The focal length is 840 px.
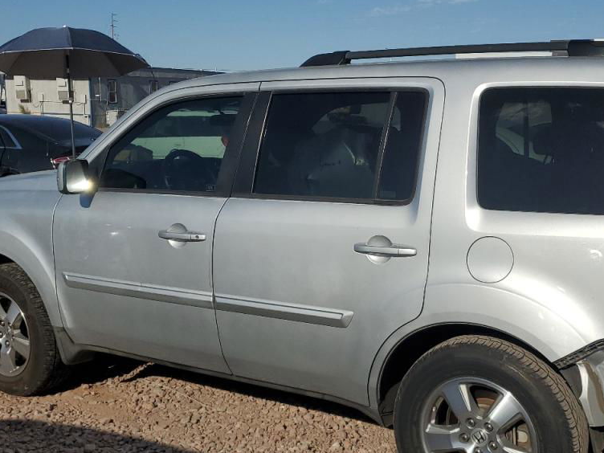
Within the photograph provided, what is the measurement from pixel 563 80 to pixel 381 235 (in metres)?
0.98

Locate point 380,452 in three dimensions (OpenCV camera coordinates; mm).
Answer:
(407, 1181, 4319)

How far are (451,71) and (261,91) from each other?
1058 millimetres

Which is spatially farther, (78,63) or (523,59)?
(78,63)

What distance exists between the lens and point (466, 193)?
3419 mm

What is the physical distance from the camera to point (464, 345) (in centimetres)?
337

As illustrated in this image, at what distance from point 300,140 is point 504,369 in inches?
59.6

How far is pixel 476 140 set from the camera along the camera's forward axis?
3472 millimetres

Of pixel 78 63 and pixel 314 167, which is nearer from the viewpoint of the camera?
pixel 314 167

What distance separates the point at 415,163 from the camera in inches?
142

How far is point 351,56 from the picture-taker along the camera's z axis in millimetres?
4223

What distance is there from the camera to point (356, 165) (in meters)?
3.84

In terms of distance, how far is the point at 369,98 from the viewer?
12.7 feet

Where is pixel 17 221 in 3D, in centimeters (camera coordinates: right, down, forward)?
(-163, -2, 504)

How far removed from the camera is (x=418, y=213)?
3513mm

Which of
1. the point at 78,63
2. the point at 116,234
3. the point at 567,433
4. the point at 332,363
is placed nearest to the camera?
the point at 567,433

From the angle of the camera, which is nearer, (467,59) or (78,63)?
(467,59)

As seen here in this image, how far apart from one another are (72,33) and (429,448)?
30.7 ft

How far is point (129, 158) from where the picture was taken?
4.71m

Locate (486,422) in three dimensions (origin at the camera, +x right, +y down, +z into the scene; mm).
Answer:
(753, 803, 3353)

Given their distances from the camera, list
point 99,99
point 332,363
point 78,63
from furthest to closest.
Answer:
point 99,99
point 78,63
point 332,363

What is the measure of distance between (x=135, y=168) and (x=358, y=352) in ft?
5.70

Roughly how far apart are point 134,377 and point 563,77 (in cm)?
348
